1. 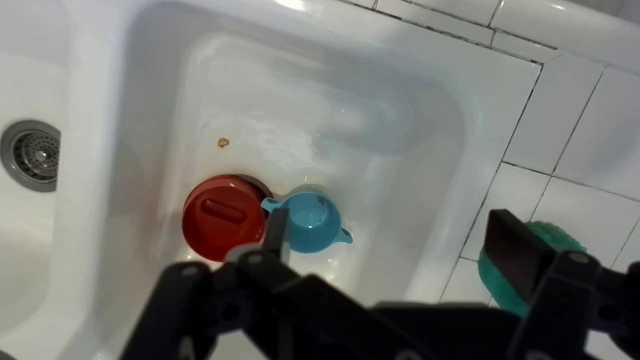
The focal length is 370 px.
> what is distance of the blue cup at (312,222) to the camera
59.4 centimeters
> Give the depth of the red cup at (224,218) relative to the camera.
58.3 centimeters
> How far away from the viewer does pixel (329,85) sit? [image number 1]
52.4 centimeters
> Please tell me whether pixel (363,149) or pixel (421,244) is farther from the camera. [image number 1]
pixel (363,149)
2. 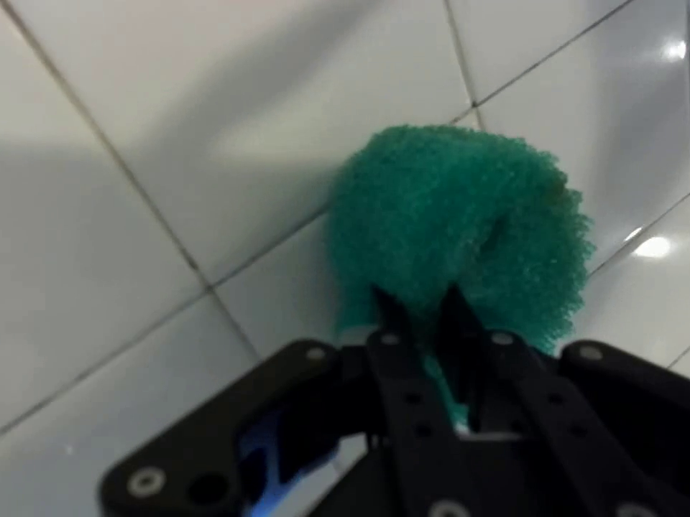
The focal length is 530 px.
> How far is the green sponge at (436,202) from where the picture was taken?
14.6 centimeters
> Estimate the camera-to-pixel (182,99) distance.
14.4 centimeters
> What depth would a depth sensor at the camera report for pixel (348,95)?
16.7 centimeters
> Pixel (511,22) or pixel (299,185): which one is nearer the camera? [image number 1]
pixel (511,22)
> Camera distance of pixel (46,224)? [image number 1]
61.1 centimeters
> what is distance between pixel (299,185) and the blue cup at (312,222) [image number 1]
6.6 centimeters
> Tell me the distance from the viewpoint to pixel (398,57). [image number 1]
34.2 centimeters
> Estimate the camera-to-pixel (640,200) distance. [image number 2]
25.6 centimeters
